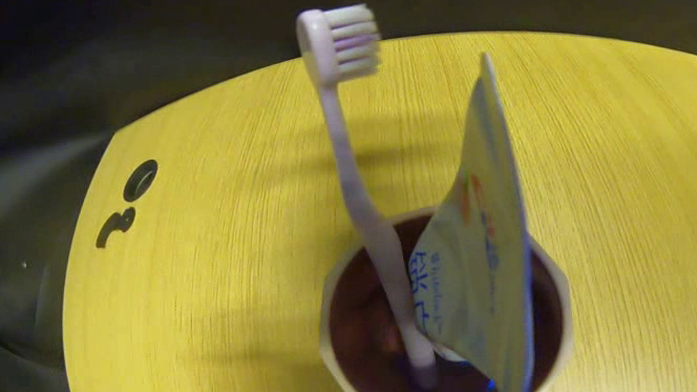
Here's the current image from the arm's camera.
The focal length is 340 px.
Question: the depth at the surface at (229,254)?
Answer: I'd say 24.0 centimetres.

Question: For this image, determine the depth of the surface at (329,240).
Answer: Its depth is about 22.3 centimetres.

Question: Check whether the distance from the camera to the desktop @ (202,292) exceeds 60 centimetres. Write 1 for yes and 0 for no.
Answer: 0

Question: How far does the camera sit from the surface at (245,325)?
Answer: 20.7 centimetres.

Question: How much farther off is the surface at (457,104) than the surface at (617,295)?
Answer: The surface at (457,104) sits 11.4 centimetres further back.

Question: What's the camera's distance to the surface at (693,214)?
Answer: It's about 15.4 centimetres away.

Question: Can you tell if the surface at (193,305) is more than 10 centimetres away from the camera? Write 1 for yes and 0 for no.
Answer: 1

